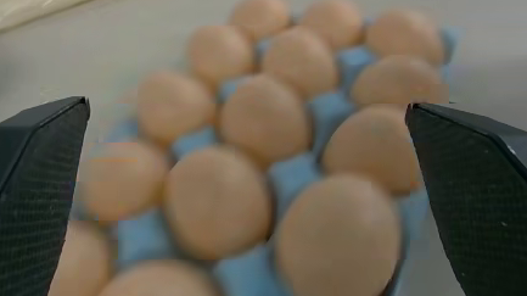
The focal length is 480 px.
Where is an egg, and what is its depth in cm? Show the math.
Location: (338, 247)
Edge pixels: (287, 210), (394, 276)
Apparent span = sqrt((394 - 287)**2 + (276 - 210)**2) = 126 px
True span ~ 3.9 cm
Depth = focal length * true span / apparent span = 480 * 3.9 / 126 = 14.9 cm
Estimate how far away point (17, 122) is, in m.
0.080
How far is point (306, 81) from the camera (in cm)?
23.6
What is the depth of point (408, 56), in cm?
22.6
